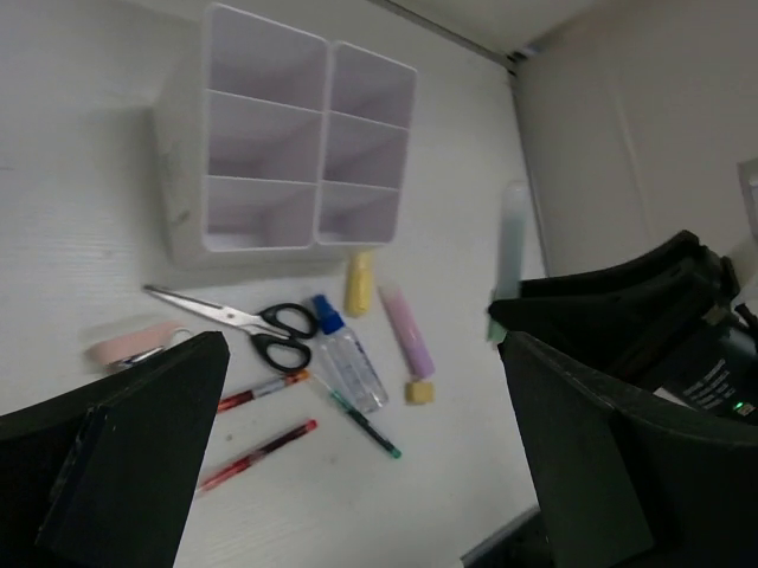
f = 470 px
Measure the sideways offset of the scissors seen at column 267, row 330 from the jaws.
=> Left by 9.8 cm
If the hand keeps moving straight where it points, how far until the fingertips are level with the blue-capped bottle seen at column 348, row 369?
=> About 14.5 cm
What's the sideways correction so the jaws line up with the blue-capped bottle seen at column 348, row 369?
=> Left by 2.7 cm
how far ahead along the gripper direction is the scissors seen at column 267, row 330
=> About 15.4 cm
